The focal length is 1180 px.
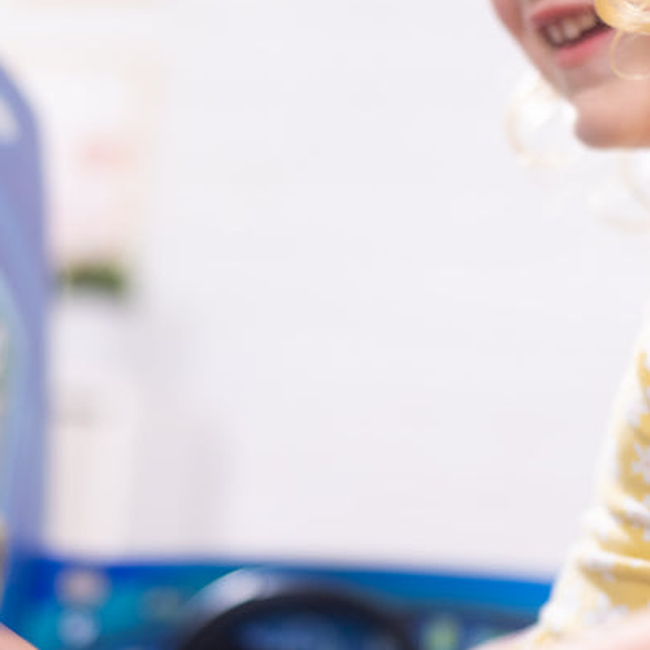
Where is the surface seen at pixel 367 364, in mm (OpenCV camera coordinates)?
(51, 48, 1433)

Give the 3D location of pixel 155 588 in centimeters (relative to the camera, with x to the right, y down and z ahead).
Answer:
(-13, 20, 89)

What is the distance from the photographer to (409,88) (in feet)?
4.96

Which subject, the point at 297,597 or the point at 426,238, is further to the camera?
the point at 426,238

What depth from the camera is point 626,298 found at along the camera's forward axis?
1367 millimetres

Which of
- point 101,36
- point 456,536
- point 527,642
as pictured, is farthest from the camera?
point 101,36

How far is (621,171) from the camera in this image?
69cm

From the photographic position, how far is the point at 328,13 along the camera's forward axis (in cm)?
156

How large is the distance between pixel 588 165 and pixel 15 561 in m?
0.48

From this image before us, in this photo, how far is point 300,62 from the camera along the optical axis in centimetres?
155

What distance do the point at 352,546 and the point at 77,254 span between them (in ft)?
1.82

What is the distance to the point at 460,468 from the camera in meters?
1.38

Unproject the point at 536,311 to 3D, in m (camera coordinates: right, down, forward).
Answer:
(0.25, -0.01, 1.41)

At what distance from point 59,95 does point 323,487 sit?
73 centimetres

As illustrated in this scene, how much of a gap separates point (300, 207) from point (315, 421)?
27cm

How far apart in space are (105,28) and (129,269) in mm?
393

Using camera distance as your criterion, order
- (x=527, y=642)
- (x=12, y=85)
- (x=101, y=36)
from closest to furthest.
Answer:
(x=527, y=642) < (x=12, y=85) < (x=101, y=36)

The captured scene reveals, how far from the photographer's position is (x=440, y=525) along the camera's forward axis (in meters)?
1.38

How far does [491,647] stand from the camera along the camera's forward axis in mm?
575

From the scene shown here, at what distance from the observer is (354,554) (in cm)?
136

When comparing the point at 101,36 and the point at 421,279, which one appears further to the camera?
the point at 101,36

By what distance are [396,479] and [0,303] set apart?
2.51ft
